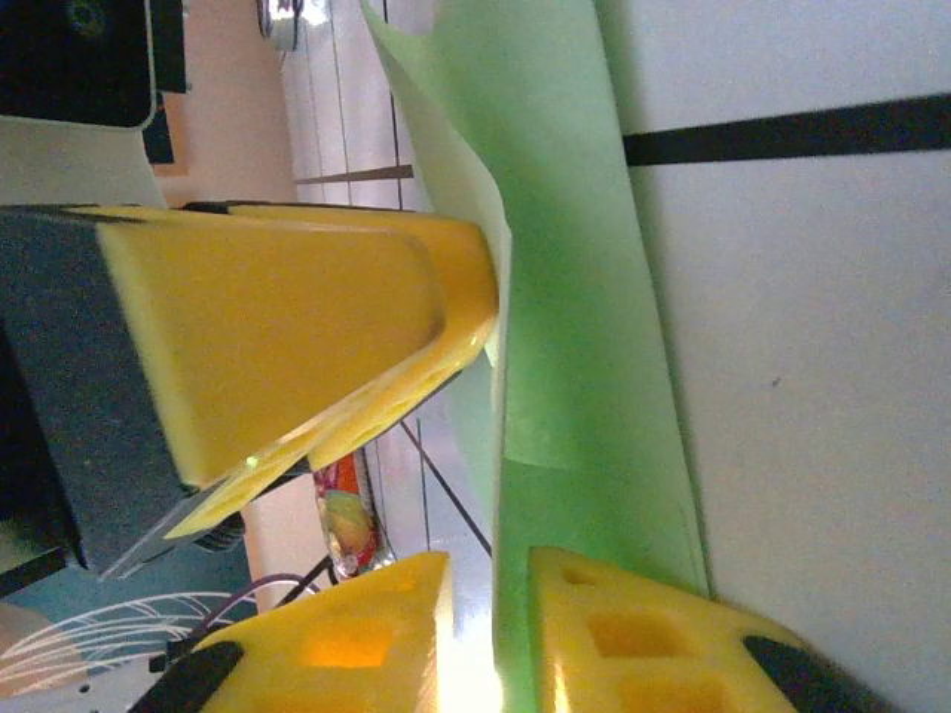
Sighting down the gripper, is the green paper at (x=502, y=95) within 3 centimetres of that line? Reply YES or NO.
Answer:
NO.
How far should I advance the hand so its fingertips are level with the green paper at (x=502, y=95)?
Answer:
1.8 inches.
